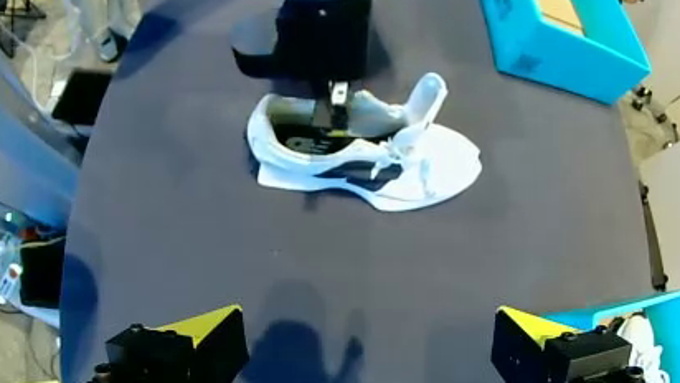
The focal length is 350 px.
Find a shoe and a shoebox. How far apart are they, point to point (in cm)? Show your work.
Shoe: pixel (393, 159), depth ≈ 37.8 cm
Shoebox: pixel (558, 27), depth ≈ 43.9 cm
Difference in the image plane ≈ 34.1 cm
Depth difference = 43.9 - 37.8 = 6.1 cm
Straight-line distance = √(difference in the image plane² + depth difference²) = √(34.1² + 6.1²) = 34.6 cm
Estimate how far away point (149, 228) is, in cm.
37.5
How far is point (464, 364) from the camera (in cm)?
39.7
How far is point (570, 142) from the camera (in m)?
0.55
